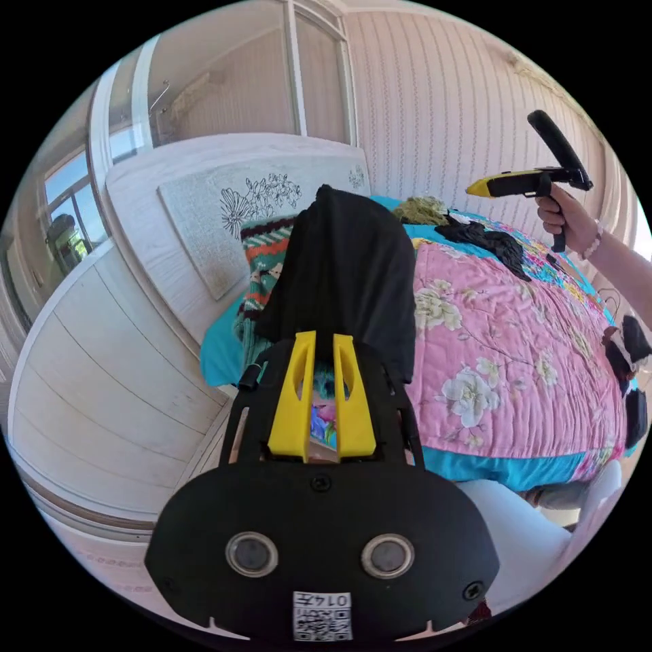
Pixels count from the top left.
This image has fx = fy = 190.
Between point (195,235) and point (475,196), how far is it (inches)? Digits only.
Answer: 83.7
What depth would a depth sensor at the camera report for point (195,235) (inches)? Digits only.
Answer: 14.6
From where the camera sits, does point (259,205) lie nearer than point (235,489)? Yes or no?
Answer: no
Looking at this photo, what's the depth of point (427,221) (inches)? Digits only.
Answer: 38.2
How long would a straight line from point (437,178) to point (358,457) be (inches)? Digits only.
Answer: 82.9
